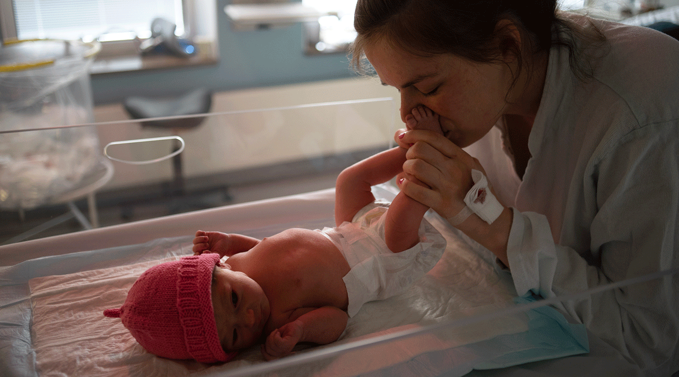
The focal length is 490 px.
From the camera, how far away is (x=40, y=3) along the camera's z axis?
8.62 feet

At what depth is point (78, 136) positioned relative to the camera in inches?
52.1

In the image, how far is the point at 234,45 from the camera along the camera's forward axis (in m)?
2.88

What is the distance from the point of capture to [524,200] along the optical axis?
1.01 meters

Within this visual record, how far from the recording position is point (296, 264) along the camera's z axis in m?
0.93

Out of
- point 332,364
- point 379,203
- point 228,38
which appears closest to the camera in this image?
point 332,364

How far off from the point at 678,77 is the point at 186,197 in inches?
50.6

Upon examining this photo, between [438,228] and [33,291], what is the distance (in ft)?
2.85

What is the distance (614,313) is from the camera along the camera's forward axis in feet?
2.59

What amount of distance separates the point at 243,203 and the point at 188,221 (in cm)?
18

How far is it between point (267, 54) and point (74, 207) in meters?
1.85

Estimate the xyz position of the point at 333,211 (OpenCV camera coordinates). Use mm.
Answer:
(-15, 60, 1291)

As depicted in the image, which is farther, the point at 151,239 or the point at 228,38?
the point at 228,38

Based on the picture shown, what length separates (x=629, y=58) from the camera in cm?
82

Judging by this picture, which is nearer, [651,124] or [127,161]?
[651,124]

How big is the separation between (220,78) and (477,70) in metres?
2.36

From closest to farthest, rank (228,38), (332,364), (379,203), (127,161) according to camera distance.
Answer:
(332,364)
(379,203)
(127,161)
(228,38)

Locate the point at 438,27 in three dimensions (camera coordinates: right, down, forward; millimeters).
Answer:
(153, -249, 765)

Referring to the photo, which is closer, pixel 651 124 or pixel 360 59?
pixel 651 124

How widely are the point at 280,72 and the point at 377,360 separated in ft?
8.53

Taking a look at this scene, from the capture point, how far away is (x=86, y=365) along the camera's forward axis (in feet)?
2.55

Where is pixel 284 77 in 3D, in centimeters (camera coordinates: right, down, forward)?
(-34, -69, 307)

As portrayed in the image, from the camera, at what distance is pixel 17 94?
1673 millimetres
